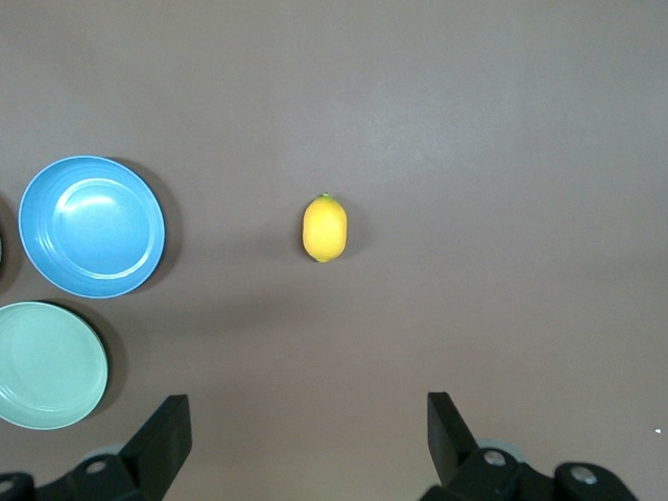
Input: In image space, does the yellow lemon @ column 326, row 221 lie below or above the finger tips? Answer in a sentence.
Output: In the picture, the yellow lemon @ column 326, row 221 is above the finger tips.
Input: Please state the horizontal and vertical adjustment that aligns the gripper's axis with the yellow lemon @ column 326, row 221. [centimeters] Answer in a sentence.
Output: I'd say 0.1 centimetres to the right and 5.7 centimetres up.
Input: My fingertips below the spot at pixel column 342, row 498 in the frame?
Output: No.
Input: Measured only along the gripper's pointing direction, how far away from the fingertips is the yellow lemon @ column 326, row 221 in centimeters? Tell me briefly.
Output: Something like 37.0 centimetres.
